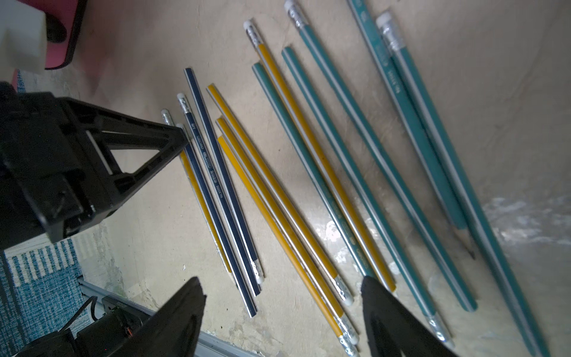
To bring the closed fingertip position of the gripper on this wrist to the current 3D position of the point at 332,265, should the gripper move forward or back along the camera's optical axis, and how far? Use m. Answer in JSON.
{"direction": "forward", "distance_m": 0.048}

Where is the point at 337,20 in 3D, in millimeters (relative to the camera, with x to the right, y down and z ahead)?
(32, -83, 114)

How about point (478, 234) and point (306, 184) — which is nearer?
point (478, 234)

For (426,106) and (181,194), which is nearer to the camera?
(426,106)

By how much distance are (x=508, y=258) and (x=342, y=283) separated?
8.6cm

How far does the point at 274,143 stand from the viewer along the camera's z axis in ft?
0.496

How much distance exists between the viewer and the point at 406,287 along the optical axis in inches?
4.76

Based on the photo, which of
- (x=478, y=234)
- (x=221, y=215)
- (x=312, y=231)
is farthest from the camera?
(x=221, y=215)

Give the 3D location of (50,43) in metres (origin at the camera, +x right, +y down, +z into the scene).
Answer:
(-0.313, -0.168, 0.272)

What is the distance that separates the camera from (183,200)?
0.744ft

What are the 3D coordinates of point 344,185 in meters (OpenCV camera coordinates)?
(0.040, 0.005, 0.129)

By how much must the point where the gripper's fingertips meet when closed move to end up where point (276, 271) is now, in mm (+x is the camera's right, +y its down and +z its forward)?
(-5, 25, 79)

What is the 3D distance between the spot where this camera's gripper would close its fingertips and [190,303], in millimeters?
40

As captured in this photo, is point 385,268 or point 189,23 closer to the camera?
point 385,268

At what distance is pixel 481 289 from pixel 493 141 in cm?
7.0

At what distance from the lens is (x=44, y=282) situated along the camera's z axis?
53.0 centimetres

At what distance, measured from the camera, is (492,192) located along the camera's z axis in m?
0.094

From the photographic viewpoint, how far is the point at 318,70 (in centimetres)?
12.5

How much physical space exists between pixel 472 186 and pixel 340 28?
4.06 inches

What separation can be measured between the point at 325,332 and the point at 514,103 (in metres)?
0.173

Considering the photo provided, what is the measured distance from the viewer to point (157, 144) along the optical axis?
17.8 centimetres

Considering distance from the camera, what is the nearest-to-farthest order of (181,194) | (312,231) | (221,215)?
(312,231) < (221,215) < (181,194)

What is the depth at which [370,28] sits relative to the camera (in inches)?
4.00

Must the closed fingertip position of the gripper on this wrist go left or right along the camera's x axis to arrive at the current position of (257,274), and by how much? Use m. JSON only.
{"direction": "left", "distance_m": 0.022}

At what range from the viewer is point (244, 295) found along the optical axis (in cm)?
19.3

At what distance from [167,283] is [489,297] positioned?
33.4cm
